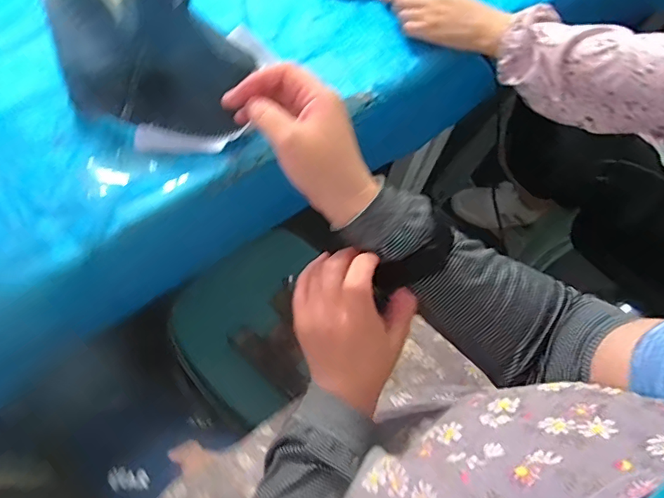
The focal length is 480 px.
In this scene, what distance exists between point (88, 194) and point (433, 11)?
0.47m

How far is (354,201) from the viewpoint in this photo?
14.62 inches

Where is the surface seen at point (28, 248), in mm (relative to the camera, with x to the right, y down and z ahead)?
(-309, -1, 462)

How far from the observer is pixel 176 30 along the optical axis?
466mm

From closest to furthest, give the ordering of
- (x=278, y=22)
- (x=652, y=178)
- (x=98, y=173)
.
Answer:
(x=98, y=173), (x=278, y=22), (x=652, y=178)

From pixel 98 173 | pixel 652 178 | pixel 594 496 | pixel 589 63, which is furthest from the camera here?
pixel 652 178

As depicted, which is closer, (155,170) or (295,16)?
(155,170)

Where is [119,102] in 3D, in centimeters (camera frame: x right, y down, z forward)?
(-23.6, -16.4, 50.3)

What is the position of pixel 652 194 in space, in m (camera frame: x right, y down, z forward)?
(0.490, -0.090, 0.810)

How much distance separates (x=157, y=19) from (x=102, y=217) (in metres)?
0.21

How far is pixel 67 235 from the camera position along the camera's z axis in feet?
1.55

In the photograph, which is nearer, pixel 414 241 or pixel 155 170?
pixel 414 241

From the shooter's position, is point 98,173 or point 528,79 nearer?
point 98,173

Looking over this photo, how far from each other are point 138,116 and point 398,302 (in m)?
0.35

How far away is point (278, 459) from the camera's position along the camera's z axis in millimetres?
406

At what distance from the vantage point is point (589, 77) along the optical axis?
0.56 m

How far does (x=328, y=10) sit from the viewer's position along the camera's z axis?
2.162 ft

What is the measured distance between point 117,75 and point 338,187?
298 millimetres

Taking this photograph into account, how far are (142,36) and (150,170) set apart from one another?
0.457ft

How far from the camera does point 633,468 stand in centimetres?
25.8

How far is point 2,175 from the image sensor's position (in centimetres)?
49.1

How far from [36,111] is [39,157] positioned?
0.232 feet

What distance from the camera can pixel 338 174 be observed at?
0.37 m
